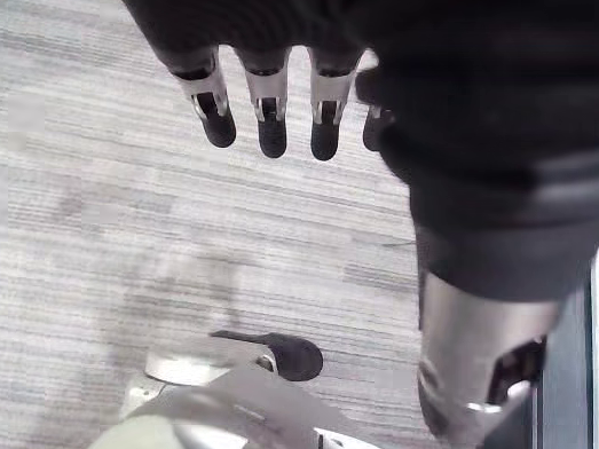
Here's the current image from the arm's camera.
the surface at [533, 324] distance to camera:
8 centimeters
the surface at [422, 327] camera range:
9 centimeters
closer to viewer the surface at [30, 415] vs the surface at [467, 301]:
The surface at [467, 301]
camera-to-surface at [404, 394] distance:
54 centimeters
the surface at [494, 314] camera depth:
8 centimeters
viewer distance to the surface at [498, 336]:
8 centimeters
